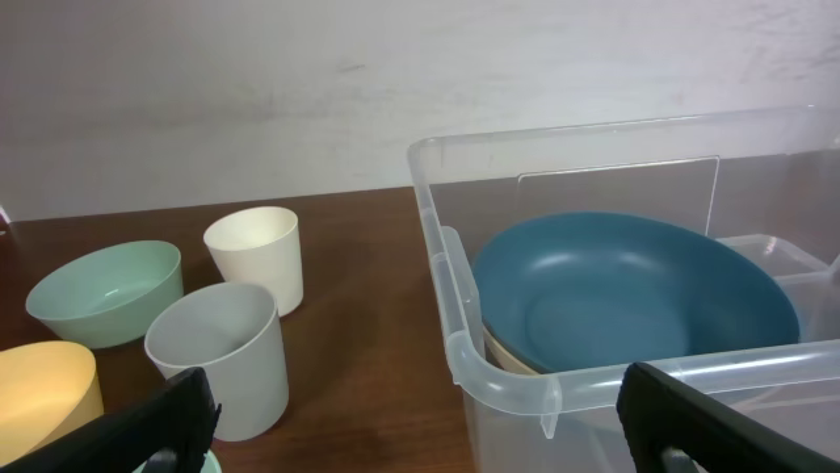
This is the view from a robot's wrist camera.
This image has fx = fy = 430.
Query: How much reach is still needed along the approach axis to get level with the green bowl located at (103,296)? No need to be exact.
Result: Around 27 cm to go.
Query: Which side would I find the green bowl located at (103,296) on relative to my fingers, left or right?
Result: For the green bowl located at (103,296), it's left.
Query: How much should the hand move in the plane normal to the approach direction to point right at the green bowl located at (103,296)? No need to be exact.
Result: Shift 31 cm left and 16 cm down.
